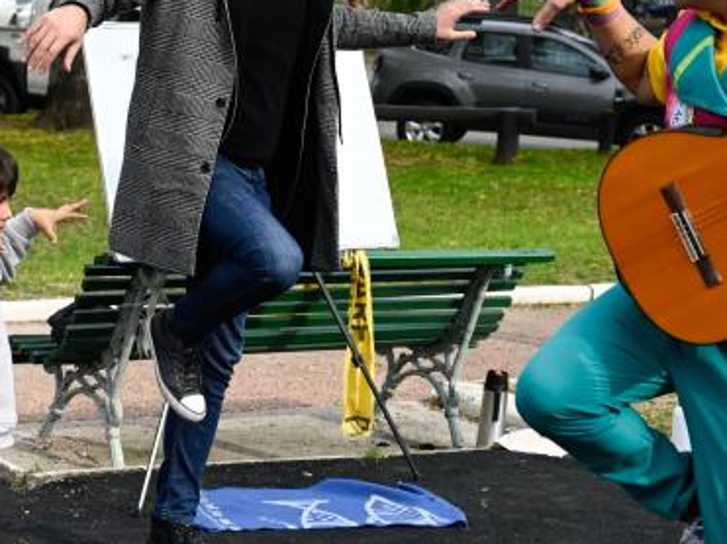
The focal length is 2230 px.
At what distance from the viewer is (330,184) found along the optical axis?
6801 mm

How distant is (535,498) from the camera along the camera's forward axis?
7910mm

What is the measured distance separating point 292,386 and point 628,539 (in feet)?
9.79

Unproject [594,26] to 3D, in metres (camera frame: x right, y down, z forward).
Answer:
(0.54, -0.57, 5.27)

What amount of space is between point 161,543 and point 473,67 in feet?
75.1

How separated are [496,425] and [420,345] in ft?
1.48

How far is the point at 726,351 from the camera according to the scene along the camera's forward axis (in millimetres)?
4869

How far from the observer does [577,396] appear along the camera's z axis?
497 centimetres

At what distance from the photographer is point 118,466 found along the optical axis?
786cm

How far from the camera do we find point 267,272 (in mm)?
6297

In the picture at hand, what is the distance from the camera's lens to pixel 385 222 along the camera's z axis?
855cm

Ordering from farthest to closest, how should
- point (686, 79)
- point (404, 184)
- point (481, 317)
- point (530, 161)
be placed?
point (530, 161)
point (404, 184)
point (481, 317)
point (686, 79)

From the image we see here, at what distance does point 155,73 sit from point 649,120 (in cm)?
2128

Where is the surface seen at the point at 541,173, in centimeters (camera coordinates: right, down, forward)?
(174, -96, 2193)

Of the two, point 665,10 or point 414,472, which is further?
point 665,10

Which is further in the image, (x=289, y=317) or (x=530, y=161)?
(x=530, y=161)

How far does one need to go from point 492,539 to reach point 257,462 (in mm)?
1257

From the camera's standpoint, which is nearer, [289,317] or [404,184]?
[289,317]

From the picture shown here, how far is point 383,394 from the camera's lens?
8.41 meters

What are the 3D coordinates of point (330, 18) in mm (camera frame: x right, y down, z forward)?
(-100, -755, 6656)

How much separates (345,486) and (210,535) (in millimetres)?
828

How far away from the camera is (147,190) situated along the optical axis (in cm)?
642

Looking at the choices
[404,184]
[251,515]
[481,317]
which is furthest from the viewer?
[404,184]
